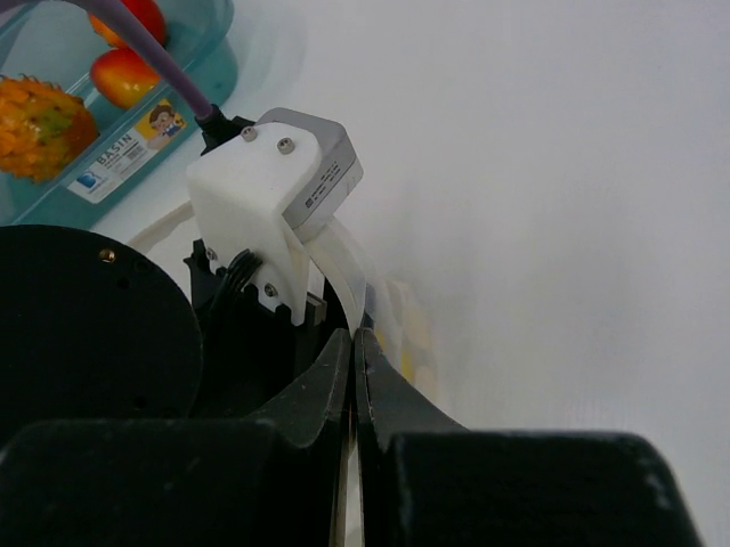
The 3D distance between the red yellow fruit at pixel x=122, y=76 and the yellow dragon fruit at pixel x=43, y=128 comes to 9.7 cm.
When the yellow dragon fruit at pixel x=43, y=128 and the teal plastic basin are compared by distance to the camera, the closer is the yellow dragon fruit.
